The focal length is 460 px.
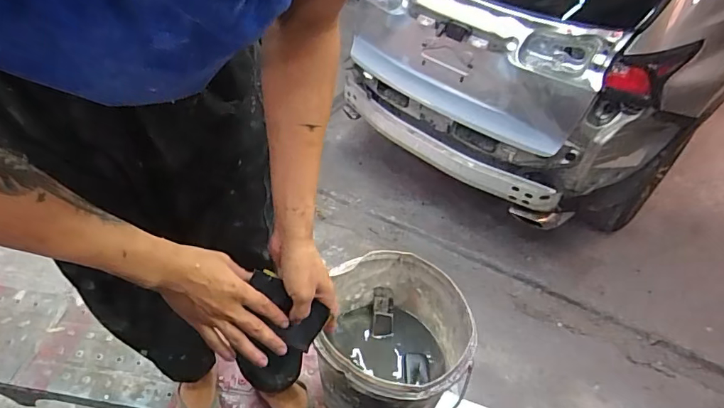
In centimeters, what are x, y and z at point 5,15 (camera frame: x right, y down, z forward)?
(-17.7, -9.3, 21.9)

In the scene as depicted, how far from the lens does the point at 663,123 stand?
187.1cm

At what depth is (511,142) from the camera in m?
2.082

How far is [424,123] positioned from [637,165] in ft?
2.969

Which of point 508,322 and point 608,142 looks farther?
point 508,322

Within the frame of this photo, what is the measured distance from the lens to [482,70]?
6.515ft

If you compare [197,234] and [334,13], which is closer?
[334,13]

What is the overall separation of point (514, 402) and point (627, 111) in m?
1.233

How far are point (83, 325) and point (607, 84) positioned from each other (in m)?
1.888

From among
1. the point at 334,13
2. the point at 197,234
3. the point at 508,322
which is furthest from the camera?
the point at 508,322

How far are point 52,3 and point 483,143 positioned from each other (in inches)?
81.97

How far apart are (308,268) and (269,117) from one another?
0.172m

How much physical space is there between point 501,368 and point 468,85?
1246 millimetres

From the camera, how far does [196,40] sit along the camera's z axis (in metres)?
0.266

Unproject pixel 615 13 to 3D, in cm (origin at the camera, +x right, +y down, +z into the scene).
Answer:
(91.6, -69.2, 186.0)

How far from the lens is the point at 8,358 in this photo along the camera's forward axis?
98.7cm

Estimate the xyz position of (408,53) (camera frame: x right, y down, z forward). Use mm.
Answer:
(192, -652, 2112)

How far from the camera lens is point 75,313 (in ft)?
3.550

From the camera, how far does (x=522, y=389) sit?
2.020m

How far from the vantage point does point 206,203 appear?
61.7cm

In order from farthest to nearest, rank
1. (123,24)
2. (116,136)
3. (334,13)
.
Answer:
1. (116,136)
2. (334,13)
3. (123,24)

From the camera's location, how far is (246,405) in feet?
3.170

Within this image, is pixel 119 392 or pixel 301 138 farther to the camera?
pixel 119 392
